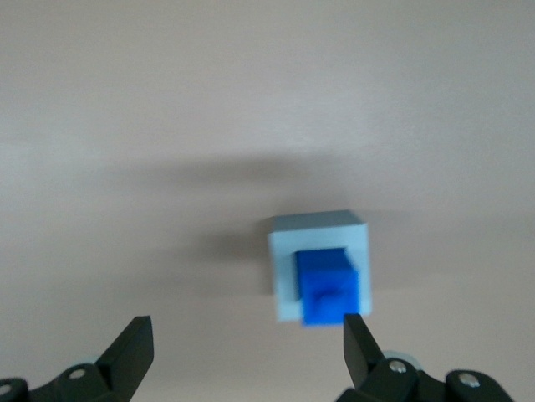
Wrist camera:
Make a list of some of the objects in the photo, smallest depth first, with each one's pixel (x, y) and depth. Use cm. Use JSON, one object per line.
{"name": "blue block", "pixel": [328, 281], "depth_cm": 26.1}
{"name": "light blue block", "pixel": [291, 234], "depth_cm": 30.9}

